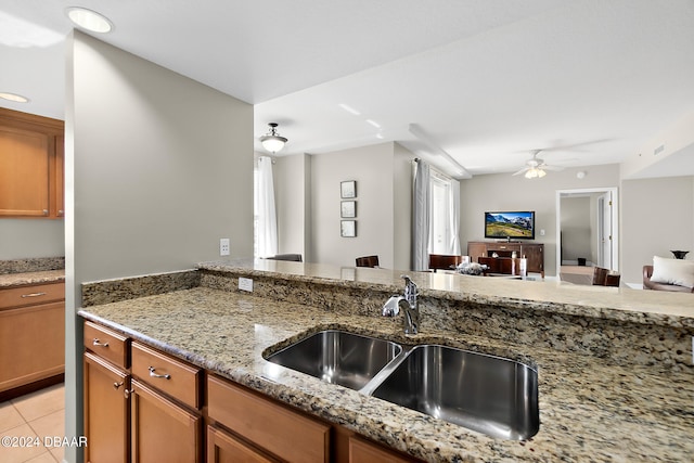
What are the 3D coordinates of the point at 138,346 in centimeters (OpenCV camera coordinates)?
(-84, 46, 127)

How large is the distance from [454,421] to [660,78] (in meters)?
3.29

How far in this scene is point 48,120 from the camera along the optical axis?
277 cm

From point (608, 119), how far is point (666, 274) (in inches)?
89.7

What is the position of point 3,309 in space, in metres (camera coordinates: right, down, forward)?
(-2.47, 0.56, 2.28)

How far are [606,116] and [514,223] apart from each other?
393cm

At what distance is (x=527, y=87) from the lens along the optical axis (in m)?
2.73

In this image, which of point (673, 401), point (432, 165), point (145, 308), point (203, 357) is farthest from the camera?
point (432, 165)

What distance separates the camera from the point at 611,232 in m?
6.62

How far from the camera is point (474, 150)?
5.08m

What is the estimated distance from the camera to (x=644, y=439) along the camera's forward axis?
62cm

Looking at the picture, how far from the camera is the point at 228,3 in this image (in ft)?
4.54

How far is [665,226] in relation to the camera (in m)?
5.80

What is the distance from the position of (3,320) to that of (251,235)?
185 cm

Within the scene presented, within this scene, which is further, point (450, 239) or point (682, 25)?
point (450, 239)

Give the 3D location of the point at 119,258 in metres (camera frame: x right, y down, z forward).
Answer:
(-1.23, 0.15, 1.72)

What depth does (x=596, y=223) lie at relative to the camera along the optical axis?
948cm

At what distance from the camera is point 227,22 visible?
150 centimetres

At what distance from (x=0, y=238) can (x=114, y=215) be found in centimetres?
190

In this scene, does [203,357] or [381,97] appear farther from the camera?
[381,97]

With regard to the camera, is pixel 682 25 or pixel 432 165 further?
pixel 432 165

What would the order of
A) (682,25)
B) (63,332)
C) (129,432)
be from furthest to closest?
(63,332) > (682,25) > (129,432)

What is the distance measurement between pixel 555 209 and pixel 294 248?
5.70 m
